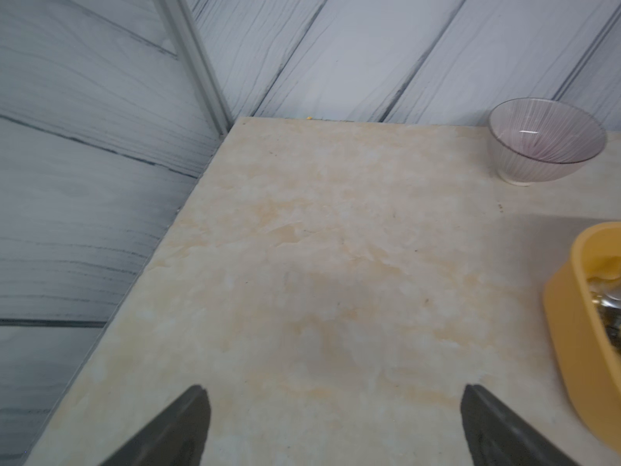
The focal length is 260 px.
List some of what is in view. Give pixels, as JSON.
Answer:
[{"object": "small ribbed glass bowl", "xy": [547, 142]}]

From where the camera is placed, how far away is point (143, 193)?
37.6 centimetres

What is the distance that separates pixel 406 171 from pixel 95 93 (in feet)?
1.25

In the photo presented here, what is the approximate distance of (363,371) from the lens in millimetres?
217

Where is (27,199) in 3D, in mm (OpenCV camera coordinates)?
(-271, -30, 269)

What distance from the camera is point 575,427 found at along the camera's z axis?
17.5cm

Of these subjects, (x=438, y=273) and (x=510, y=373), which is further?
(x=438, y=273)

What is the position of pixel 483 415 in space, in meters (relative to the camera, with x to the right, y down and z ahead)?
(0.053, 0.052, 0.075)

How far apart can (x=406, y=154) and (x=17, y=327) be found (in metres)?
0.47

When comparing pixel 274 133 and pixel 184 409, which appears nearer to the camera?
pixel 184 409

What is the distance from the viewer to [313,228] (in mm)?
309

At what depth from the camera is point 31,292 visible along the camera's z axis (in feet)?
0.89

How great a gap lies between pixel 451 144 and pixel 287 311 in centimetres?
31.4

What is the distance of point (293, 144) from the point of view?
0.41 metres

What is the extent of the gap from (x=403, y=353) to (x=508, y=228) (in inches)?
7.12

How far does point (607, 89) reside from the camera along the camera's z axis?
32.4cm

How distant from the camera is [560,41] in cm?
30.8

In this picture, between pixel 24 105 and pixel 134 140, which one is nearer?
pixel 24 105
